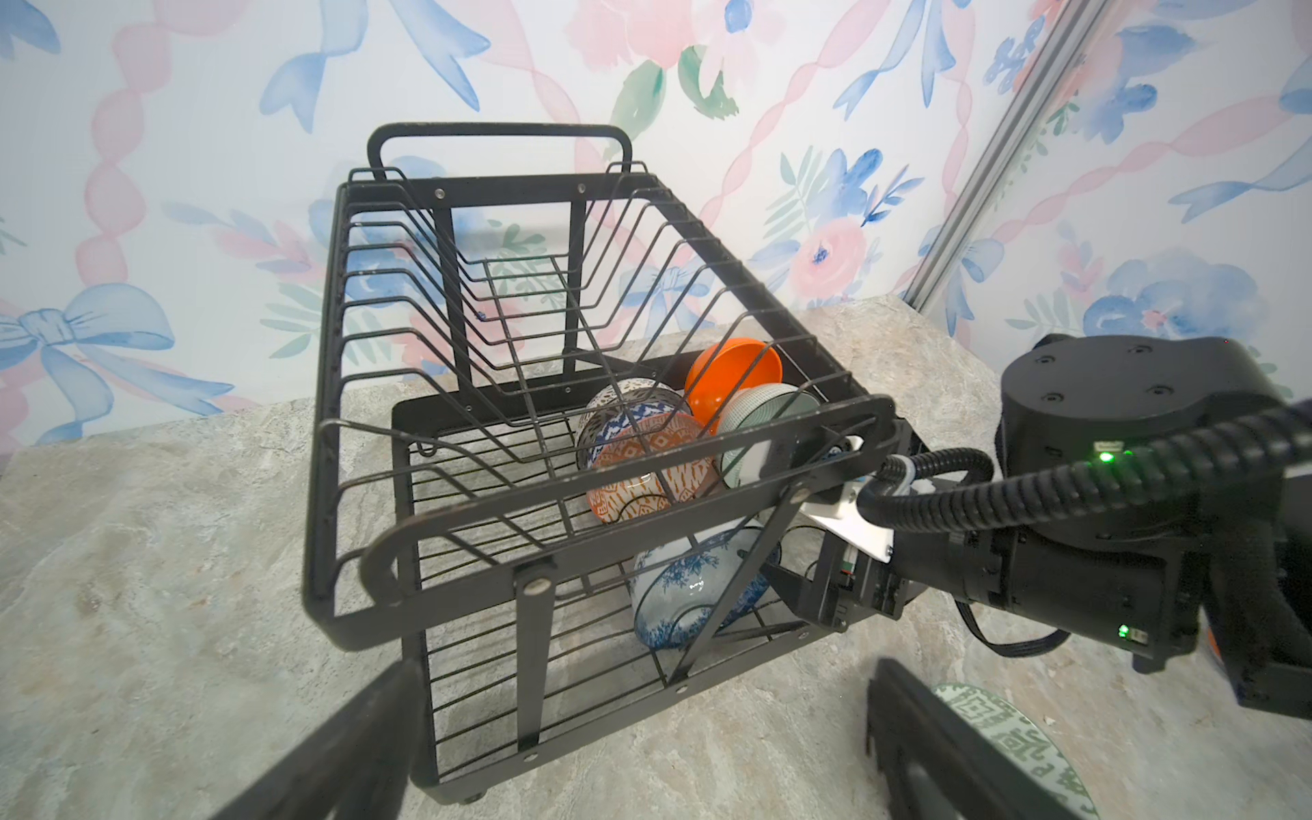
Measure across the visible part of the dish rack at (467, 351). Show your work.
Actual size ≈ 21.5 cm
Edges: (307, 517), (780, 304)
Apparent size = sqrt((780 - 307)^2 + (517 - 304)^2) = 519 px
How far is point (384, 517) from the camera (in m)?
0.404
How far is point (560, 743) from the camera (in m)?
0.267
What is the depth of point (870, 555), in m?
0.249
